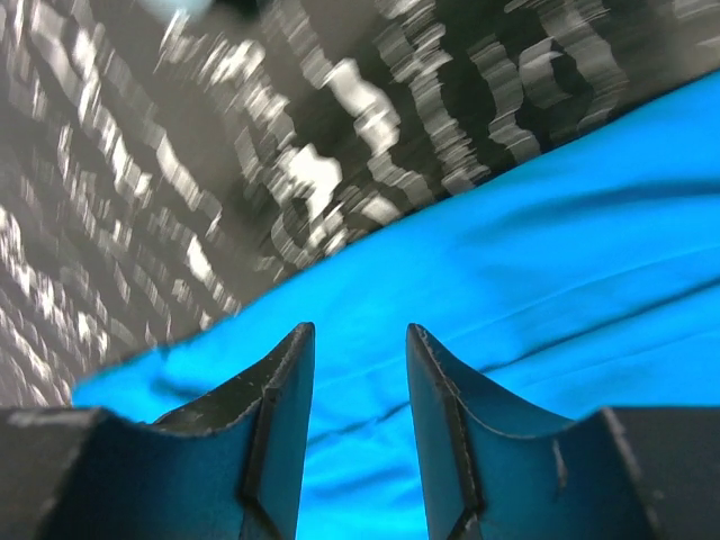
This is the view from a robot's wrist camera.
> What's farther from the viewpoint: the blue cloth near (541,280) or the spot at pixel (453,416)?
That would be the blue cloth near (541,280).
